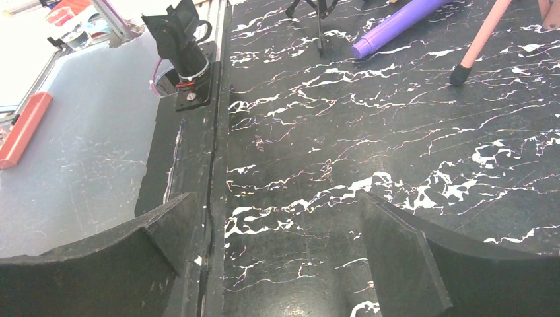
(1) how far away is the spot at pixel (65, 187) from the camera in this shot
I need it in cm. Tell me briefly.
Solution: Somewhere near 50.7 centimeters.
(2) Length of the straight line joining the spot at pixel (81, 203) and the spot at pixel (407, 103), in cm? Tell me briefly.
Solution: Straight line: 53.6 centimeters.
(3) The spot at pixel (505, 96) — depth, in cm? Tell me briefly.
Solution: Approximately 35.8 centimeters.
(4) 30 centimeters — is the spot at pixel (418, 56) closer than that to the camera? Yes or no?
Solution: no
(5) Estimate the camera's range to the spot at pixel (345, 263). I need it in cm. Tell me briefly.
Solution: Roughly 30.4 centimeters from the viewpoint.
